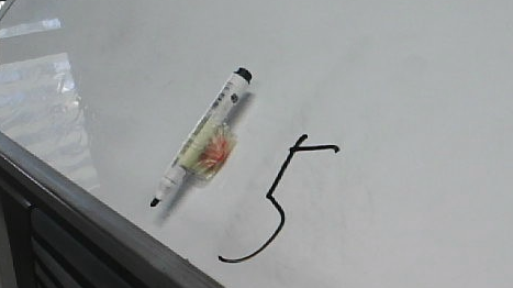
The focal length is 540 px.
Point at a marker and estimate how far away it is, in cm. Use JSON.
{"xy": [203, 152], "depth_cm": 43.2}
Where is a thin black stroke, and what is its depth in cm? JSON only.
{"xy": [297, 146], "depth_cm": 40.4}
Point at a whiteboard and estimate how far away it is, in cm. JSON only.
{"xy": [465, 242], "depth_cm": 30.7}
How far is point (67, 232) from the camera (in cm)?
57.7
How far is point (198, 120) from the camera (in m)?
0.477
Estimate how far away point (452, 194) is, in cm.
32.3
